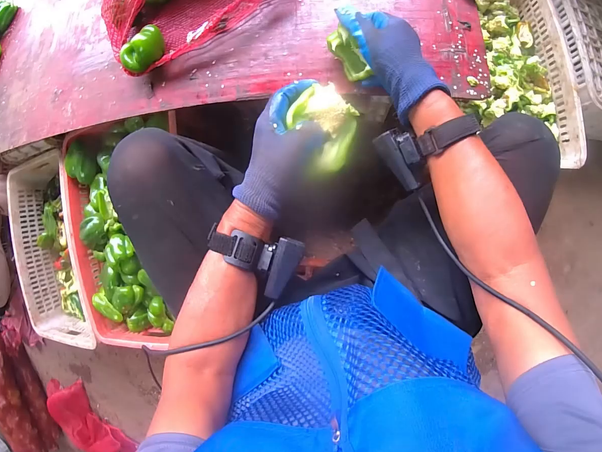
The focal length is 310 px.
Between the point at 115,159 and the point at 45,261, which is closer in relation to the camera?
the point at 115,159

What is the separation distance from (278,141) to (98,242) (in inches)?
21.63

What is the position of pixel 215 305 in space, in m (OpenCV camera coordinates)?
(-0.089, 0.083, 0.307)

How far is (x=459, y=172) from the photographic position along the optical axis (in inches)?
10.60

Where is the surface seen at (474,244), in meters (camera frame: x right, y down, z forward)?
(0.163, 0.019, 0.262)

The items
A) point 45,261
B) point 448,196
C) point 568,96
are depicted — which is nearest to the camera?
point 448,196

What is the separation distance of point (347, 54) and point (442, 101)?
16.8cm

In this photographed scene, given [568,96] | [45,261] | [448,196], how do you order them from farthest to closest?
[45,261], [568,96], [448,196]

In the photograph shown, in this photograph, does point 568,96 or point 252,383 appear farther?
point 568,96

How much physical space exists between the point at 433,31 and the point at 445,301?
386mm

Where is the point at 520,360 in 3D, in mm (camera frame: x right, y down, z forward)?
(174, 113, 188)

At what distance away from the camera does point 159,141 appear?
1.052ft

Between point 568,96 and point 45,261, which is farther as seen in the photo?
point 45,261

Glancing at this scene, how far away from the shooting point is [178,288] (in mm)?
365

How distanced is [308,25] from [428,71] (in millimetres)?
226

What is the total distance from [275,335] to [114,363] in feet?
3.342

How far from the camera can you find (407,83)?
0.280 meters

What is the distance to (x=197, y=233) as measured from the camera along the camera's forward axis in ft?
1.129

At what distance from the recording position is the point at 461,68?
0.369 m

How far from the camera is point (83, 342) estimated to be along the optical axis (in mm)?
625

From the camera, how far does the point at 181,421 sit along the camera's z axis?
236mm

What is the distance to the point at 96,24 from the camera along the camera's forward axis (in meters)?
0.456

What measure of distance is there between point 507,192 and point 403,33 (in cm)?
20.4
